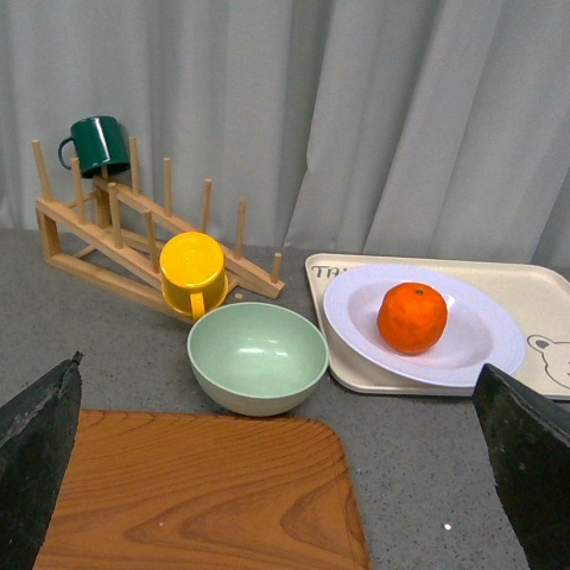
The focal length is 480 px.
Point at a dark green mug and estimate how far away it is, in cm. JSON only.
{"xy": [96, 135], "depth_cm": 63.8}
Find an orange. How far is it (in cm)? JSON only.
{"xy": [411, 321], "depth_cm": 50.5}
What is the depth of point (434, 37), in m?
0.572
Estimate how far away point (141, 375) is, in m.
0.498
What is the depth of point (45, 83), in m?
0.638
